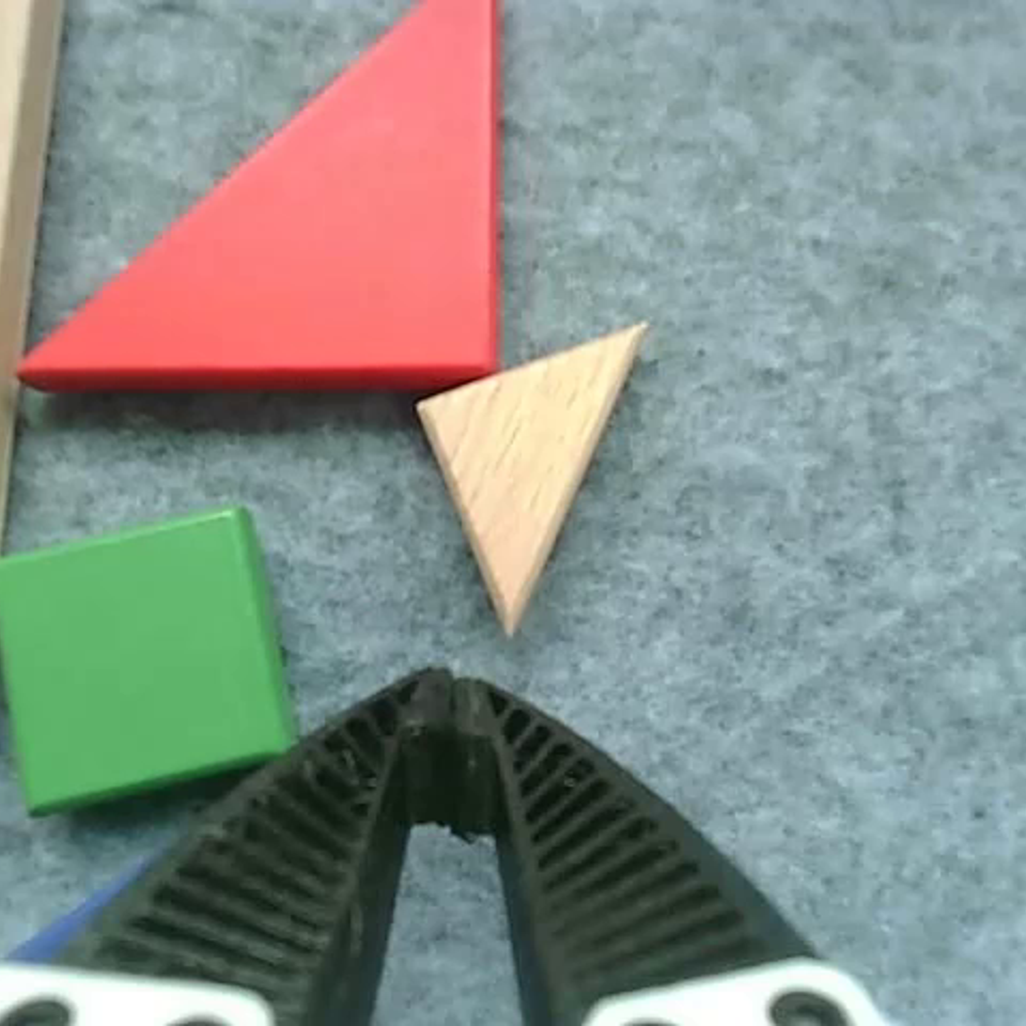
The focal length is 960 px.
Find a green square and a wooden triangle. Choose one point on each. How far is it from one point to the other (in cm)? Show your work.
Green square: pixel (137, 635), depth ~ 12.8 cm
Wooden triangle: pixel (518, 432), depth ~ 13.1 cm
Gap in the image plane ~ 5.7 cm
Depth gap = 13.1 - 12.8 = 0.3 cm
Distance = sqrt(gap in the image plane**2 + depth gap**2) = sqrt(5.7**2 + 0.3**2) = 5.7 cm
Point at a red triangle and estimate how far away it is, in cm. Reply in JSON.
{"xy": [336, 266], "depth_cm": 13.6}
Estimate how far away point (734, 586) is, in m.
0.139
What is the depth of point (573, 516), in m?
0.141
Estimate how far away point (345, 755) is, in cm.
10.5
